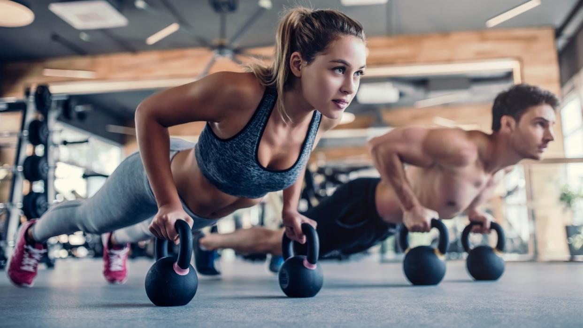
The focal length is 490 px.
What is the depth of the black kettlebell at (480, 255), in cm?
197.6
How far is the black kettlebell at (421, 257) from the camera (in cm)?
175.2
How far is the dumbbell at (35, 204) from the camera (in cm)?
321.3
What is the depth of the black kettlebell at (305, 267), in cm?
135.2
